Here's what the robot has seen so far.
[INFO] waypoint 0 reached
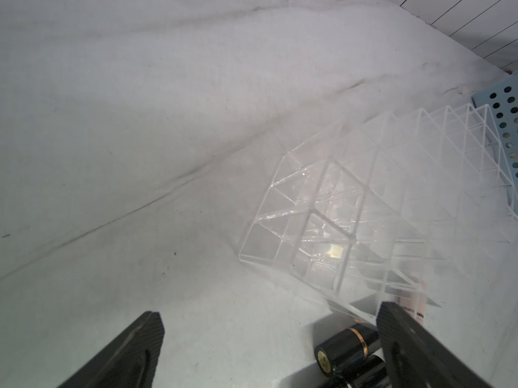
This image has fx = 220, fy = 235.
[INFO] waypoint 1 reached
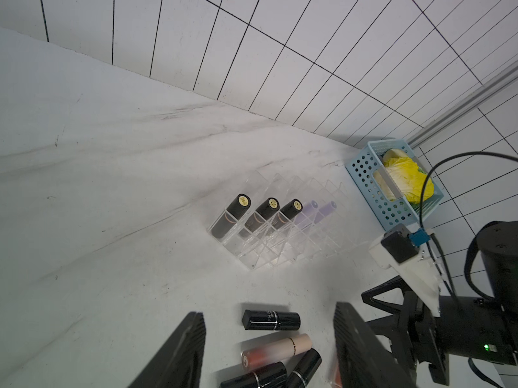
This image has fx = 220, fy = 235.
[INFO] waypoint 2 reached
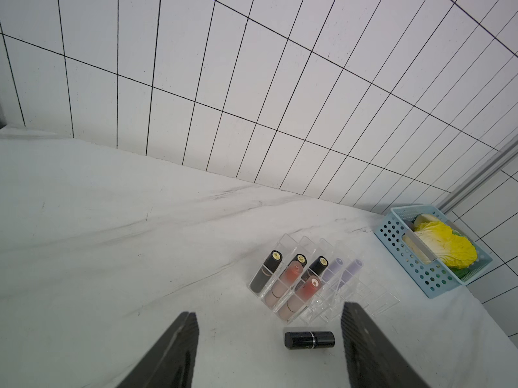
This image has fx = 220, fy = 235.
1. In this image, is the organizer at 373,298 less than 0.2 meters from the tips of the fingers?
Nope.
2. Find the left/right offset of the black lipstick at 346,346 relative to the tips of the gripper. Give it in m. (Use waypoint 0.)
To line the gripper up with the black lipstick at 346,346, it needs to move 0.062 meters right.
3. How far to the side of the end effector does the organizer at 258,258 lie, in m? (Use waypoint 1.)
The lateral move that lines the hand up with the organizer at 258,258 is 0.002 meters right.
